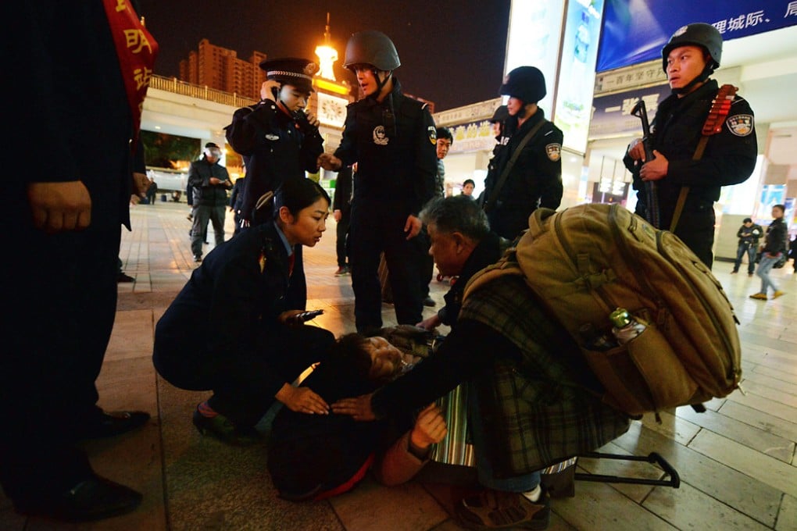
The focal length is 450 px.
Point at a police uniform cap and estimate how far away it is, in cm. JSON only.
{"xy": [291, 72], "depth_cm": 217.3}
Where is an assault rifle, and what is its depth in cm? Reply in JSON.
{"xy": [648, 157], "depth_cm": 186.5}
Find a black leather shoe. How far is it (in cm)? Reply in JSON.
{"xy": [83, 501], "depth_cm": 103.3}
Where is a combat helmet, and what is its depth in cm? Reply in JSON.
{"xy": [695, 40], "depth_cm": 172.9}
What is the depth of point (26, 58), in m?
0.91
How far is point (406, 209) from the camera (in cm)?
216.3
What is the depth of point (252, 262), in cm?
131.2
